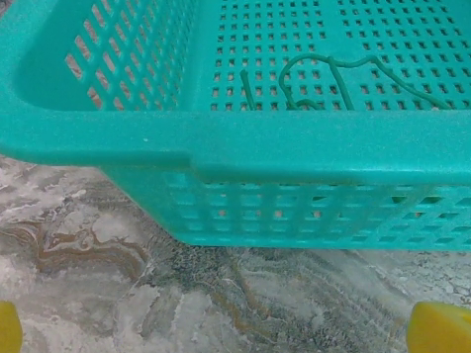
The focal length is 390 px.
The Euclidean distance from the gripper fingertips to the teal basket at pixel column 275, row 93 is 18 cm.
